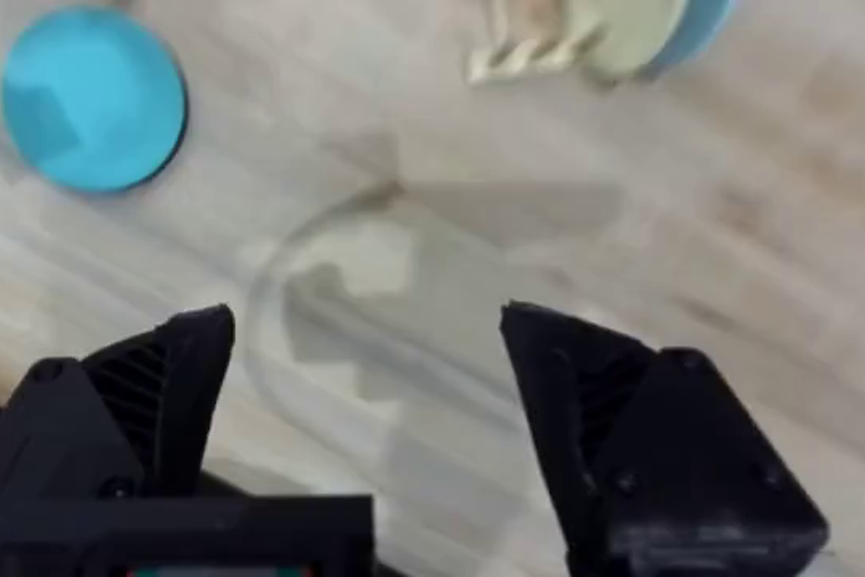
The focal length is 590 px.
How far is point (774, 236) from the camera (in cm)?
39.8
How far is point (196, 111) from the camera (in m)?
0.380
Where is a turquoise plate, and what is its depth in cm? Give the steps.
Location: (95, 106)
Edge pixels: (2, 100), (186, 100)
Apparent size = 186 - 2 = 184 px
True size ~ 11.7 cm
Depth = focal length * true size / apparent size = 590 * 11.7 / 184 = 37.5 cm
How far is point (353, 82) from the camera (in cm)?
37.9
